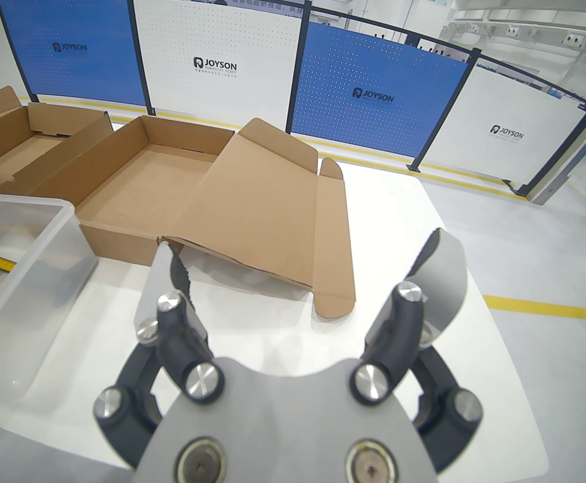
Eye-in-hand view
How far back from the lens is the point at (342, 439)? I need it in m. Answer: 0.050 m from the camera.
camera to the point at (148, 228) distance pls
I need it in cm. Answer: About 34.5 cm.
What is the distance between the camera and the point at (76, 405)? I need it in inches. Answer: It's 7.8 in away.
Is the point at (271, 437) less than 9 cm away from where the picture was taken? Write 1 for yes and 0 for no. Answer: 1
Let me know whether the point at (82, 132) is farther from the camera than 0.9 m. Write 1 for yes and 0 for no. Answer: 0
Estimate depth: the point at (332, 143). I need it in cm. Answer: About 240.0 cm.
